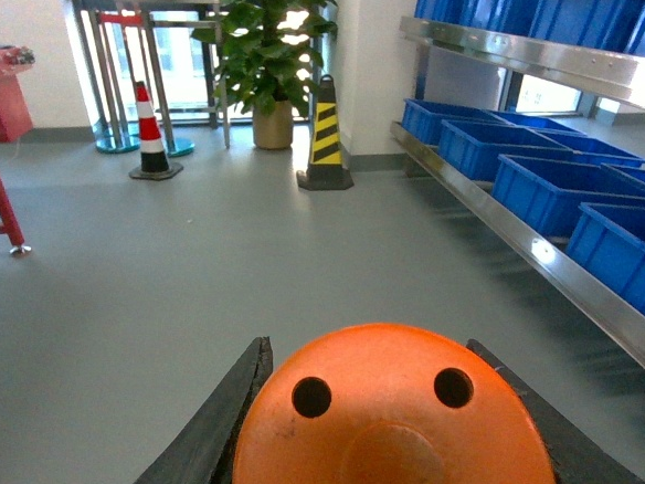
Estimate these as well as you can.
<question>Say whether pixel (509, 32) sits closer to the lens than pixel (504, 471) does.</question>
<answer>no</answer>
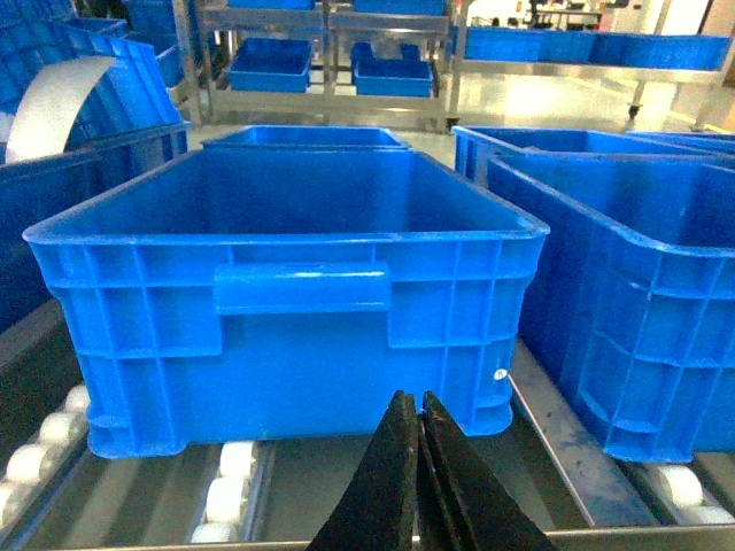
<question>Say whether pixel (424, 507) sits closer to the lens than pixel (403, 317) does.</question>
<answer>yes</answer>
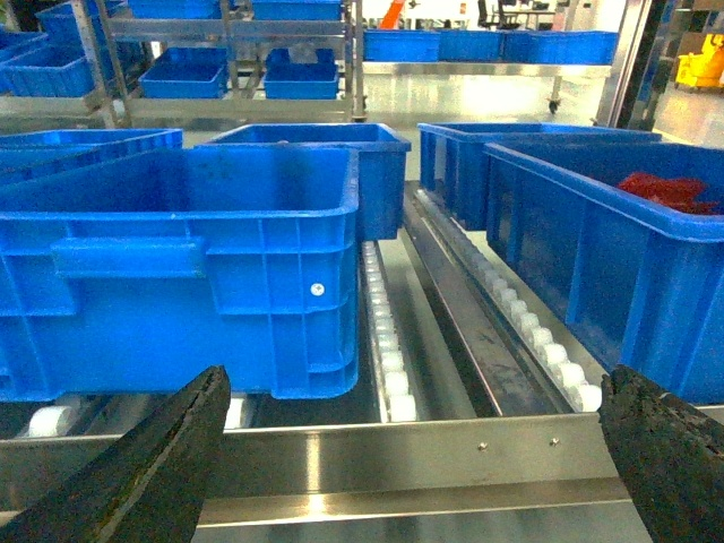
<question>Say whether pixel (439, 171) sits closer to the lens than pixel (379, 180) does.</question>
<answer>no</answer>
